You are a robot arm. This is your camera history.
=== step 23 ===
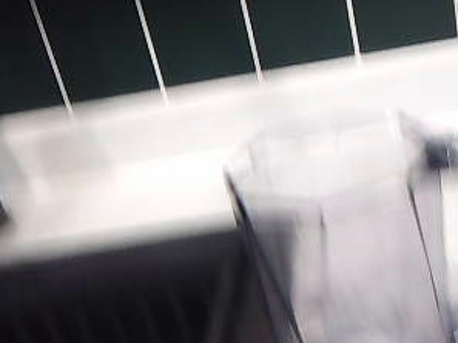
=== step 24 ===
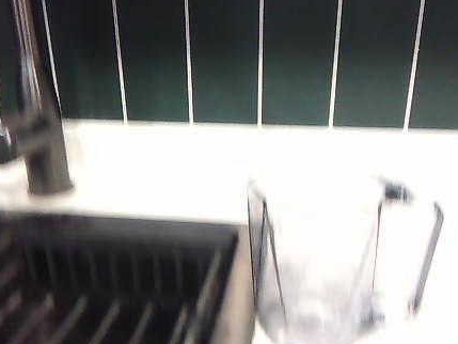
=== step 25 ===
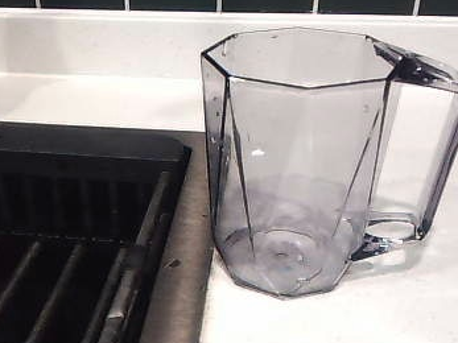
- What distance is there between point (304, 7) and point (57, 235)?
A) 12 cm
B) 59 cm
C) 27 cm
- C) 27 cm
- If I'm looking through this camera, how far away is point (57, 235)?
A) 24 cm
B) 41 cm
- B) 41 cm
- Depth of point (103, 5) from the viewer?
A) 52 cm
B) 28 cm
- A) 52 cm
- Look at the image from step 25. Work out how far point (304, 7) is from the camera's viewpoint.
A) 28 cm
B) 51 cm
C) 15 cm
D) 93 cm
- B) 51 cm
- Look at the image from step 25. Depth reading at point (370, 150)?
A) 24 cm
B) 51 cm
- A) 24 cm
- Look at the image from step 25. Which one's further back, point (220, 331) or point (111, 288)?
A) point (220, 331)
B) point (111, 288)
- B) point (111, 288)
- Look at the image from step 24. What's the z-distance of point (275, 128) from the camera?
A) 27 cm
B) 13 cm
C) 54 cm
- C) 54 cm
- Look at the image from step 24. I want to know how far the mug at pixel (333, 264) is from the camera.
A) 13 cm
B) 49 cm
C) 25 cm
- C) 25 cm
